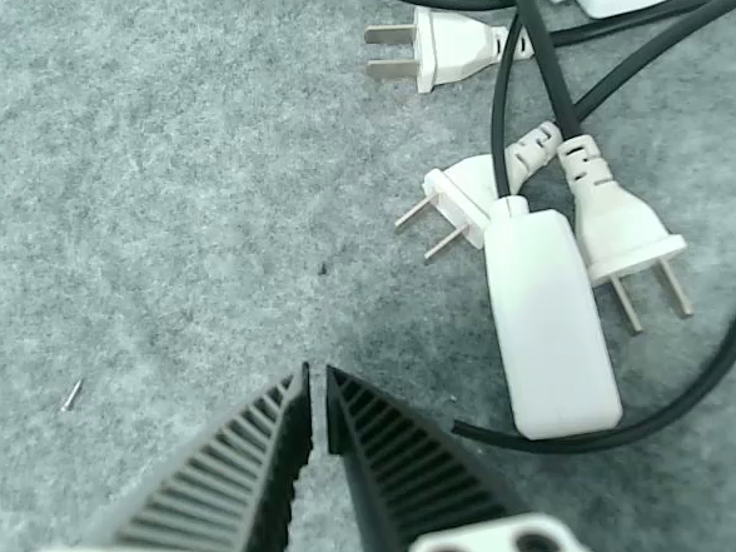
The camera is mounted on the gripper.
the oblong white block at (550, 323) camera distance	119mm
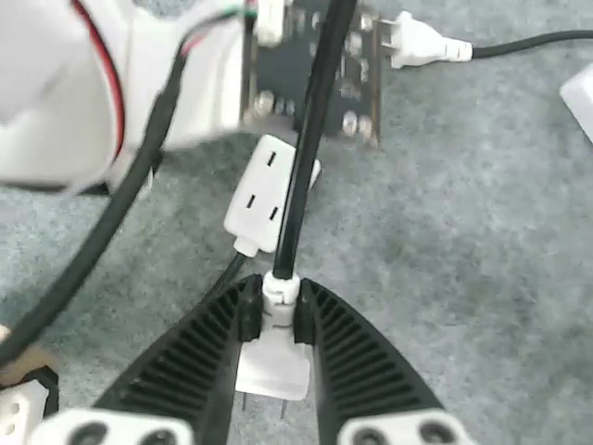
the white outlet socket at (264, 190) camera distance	195mm
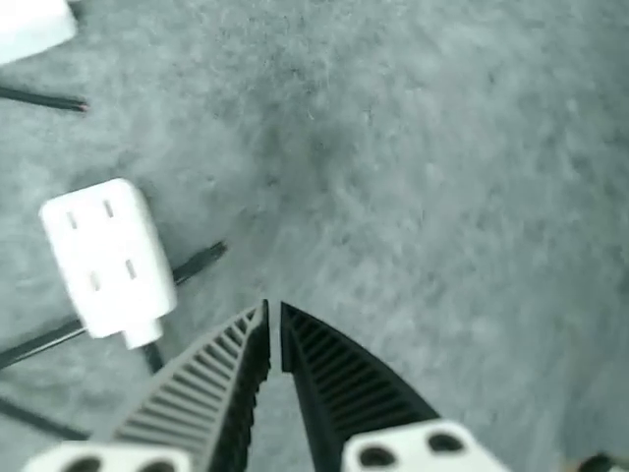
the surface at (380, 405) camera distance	86mm
